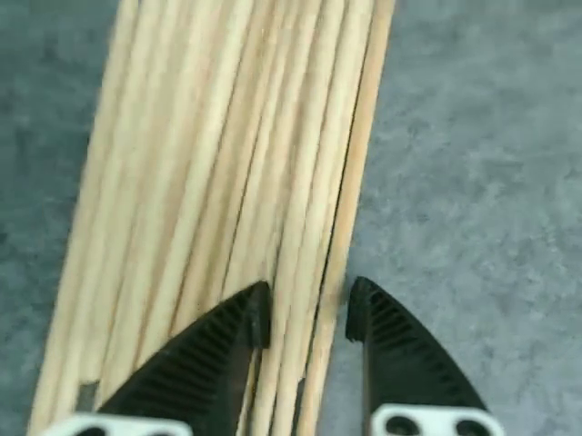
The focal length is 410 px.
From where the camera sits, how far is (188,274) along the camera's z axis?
123mm

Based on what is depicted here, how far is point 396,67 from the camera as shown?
0.122 meters

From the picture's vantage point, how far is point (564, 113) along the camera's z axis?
0.125m

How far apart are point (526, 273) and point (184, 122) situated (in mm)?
114

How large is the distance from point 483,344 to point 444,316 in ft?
0.051

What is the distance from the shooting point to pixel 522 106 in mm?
125

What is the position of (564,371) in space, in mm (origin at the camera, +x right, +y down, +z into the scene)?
(84, 49, 132)

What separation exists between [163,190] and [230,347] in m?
0.050

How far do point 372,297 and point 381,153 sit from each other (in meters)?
0.043

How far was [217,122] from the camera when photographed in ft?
0.390

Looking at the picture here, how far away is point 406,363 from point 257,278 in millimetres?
52

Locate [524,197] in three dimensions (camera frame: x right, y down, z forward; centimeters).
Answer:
(6.8, -0.6, 12.7)

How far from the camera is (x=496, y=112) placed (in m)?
0.124

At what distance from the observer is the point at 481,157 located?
0.125 metres

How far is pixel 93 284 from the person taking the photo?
120 millimetres

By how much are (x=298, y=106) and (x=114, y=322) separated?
84mm

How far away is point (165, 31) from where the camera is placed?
0.384 ft

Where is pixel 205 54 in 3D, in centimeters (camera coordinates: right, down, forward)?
(-2.8, -4.7, 11.8)
